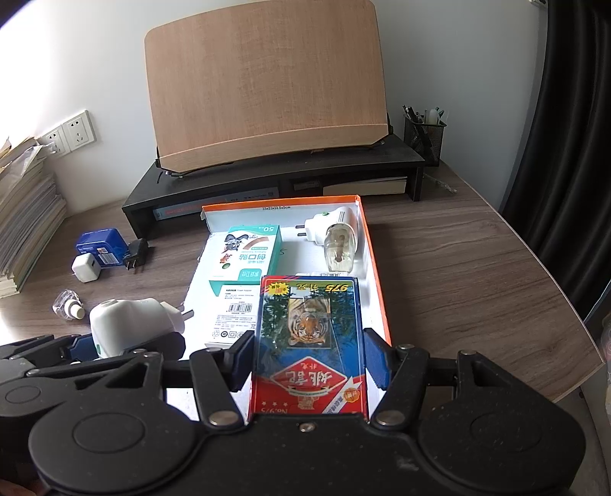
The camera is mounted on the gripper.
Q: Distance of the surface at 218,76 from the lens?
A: 14.1 inches
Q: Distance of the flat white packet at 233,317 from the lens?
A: 10.9 inches
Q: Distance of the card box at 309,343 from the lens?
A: 5.2 inches
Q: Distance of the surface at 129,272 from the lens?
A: 15.0 inches
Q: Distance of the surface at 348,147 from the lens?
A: 17.3 inches
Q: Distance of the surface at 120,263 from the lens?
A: 15.4 inches
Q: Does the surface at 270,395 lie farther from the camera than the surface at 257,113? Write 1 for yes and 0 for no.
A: 0
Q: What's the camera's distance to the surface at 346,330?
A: 5.3 inches
